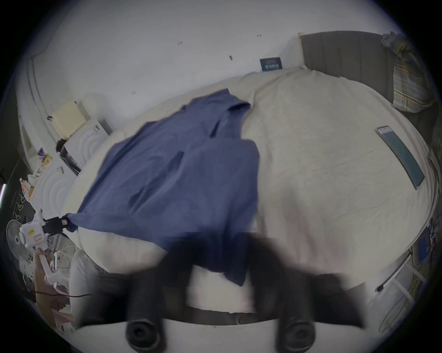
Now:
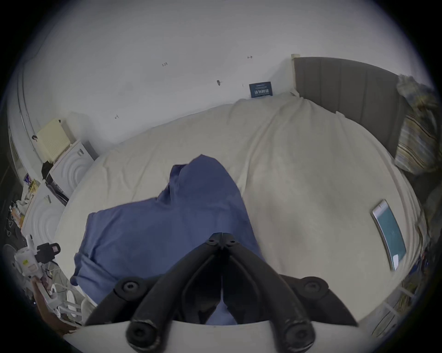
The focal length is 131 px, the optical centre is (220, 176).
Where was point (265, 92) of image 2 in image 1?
[275, 66]
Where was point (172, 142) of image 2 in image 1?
[187, 101]
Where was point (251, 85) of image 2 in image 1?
[261, 60]
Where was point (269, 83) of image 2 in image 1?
[279, 58]
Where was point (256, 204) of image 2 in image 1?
[263, 115]
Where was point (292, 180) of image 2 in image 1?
[295, 103]
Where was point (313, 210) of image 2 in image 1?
[316, 118]
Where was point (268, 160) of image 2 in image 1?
[273, 95]
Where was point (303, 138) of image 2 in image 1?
[305, 86]
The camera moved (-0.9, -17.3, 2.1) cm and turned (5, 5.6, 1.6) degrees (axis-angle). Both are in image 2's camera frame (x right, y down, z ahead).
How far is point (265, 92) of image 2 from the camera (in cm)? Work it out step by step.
Same point in image 1: (275, 66)
Lens distortion: too large to triangulate
Depth by eye ≈ 85.0 cm
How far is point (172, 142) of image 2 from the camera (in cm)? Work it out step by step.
Same point in image 1: (187, 101)
Lens distortion: too large to triangulate
Depth by eye ≈ 58.4 cm
